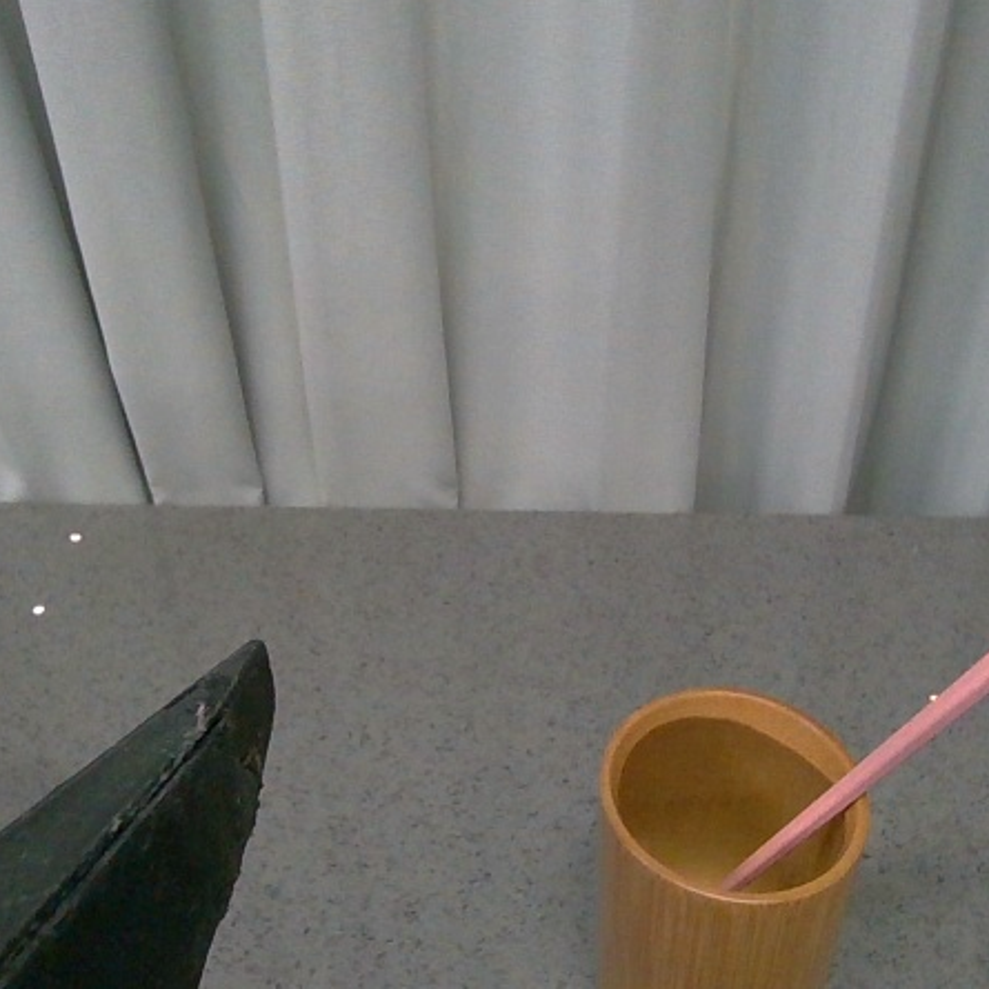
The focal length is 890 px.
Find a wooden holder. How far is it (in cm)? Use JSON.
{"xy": [721, 903], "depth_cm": 24.6}
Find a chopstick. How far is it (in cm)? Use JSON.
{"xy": [921, 734], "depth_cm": 24.9}
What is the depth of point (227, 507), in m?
0.632
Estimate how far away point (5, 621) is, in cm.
52.9
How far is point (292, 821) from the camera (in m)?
0.409
